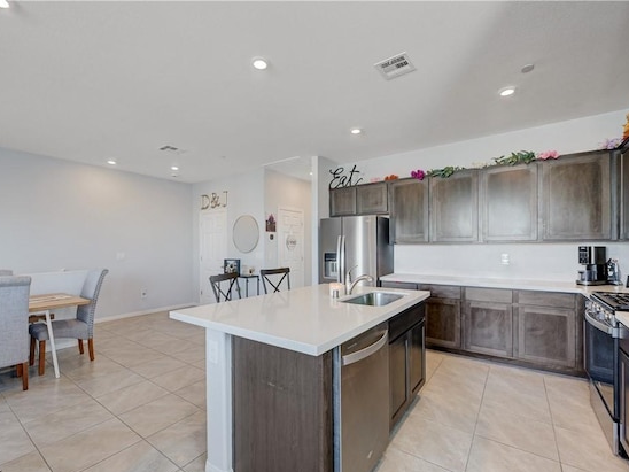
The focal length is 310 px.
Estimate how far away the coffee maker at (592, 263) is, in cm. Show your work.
Edges: (592, 245), (592, 285)
Physical size ≈ 39.7 cm
Apparent size = 285 - 245 = 40 px
Depth = focal length × physical size / apparent size = 310 × 39.7 / 40 = 307.7 cm
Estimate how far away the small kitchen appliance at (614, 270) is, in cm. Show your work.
Edges: (612, 258), (615, 285)
Physical size ≈ 27.4 cm
Apparent size = √((615 - 612)² + (285 - 258)²) = 27 px
Depth = focal length × physical size / apparent size = 310 × 27.4 / 27 = 314.6 cm
